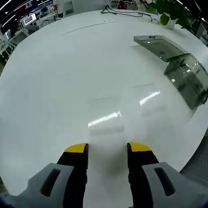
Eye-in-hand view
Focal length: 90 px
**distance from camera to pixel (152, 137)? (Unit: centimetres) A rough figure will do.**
12 centimetres.

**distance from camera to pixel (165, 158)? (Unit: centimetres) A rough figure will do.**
10 centimetres.

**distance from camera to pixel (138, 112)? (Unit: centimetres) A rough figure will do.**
14 centimetres.

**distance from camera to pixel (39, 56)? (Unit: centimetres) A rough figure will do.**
23 centimetres.

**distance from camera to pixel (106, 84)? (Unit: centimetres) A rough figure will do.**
16 centimetres.

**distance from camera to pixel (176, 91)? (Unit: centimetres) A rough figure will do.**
15 centimetres.

